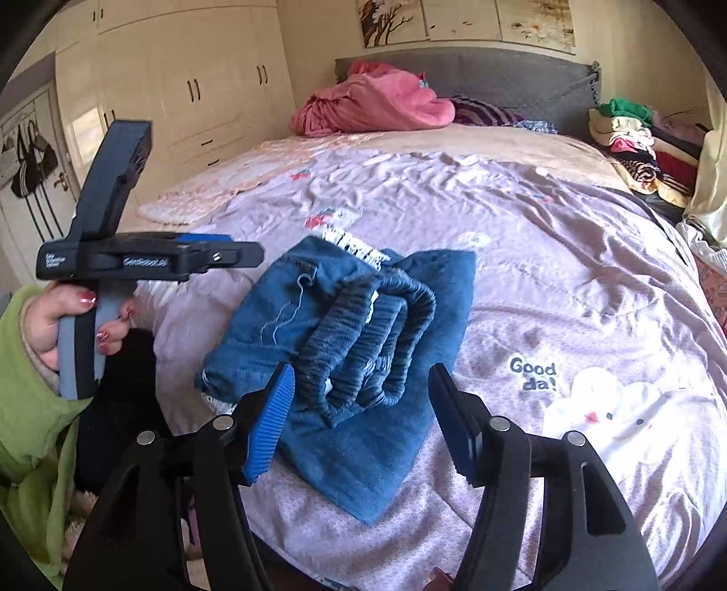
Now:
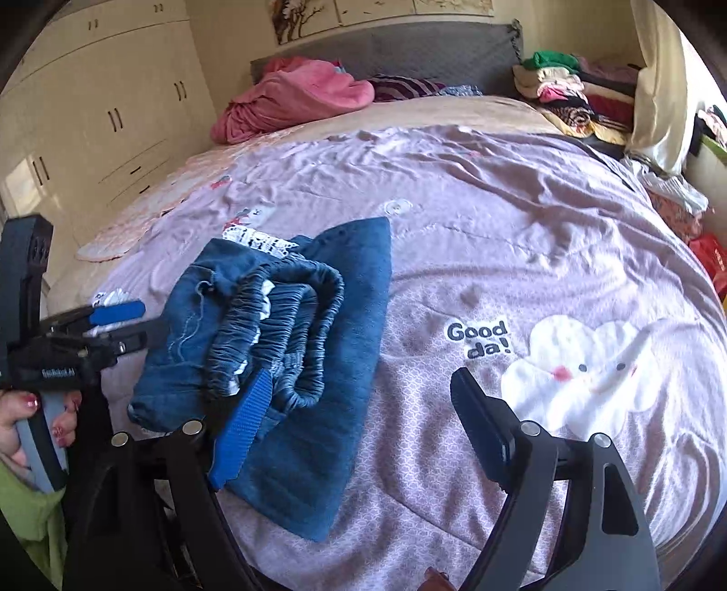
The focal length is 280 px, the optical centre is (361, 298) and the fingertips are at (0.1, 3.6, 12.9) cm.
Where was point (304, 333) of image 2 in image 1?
[394, 342]
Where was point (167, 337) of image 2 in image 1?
[255, 317]
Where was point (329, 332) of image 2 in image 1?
[416, 345]
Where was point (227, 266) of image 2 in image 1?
[328, 265]
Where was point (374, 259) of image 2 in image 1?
[461, 289]
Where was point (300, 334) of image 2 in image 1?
[391, 342]
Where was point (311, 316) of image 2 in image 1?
[401, 328]
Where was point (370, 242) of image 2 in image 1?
[459, 272]
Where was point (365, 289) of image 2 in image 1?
[450, 313]
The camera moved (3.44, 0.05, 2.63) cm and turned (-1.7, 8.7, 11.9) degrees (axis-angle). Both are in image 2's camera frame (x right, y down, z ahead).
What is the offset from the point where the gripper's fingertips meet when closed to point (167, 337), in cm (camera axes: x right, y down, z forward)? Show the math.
Match in image 1: (255, 317)
Lens distortion: too large to triangulate
Depth by eye ≈ 15.2 cm
Right of the camera ≈ -12.9 cm
Down from the camera ≈ 2.6 cm
Offset = (right, down, depth) - fingertips = (-12.9, 2.6, 15.2) - (0.1, 3.6, 12.9) = (-13.0, -1.0, 2.3) cm
Between the fingers? no
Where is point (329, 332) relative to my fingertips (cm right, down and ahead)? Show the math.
Match in image 1: (416, 345)
Lens distortion: small
Corrected for the turn = (416, 345) rotated by (1.7, -8.7, -11.9) degrees = (380, 328)
Parallax in x = 380 - 329 = 51 px
Pixels from centre = 380 - 361 = 19 px
Depth = (focal length · move right - pixels from centre · move ahead) / parallax = (280 · 3.44 - 19 · 2.63) / 51 = (963.2 - 49.97) / 51 = 913.23 / 51 = 17.9 cm
Right of the camera = (x - centre x) · depth / focal length = (329 - 361) · 17.9 / 280 = -2.0 cm
Down from the camera = (y - centre y) · depth / focal length = (332 - 298) · 17.9 / 280 = 2.2 cm
Offset = (right, down, depth) - fingertips = (-2.0, 2.2, 17.9) - (0.1, 3.6, 12.9) = (-2.1, -1.4, 5.0) cm
Between the fingers? no
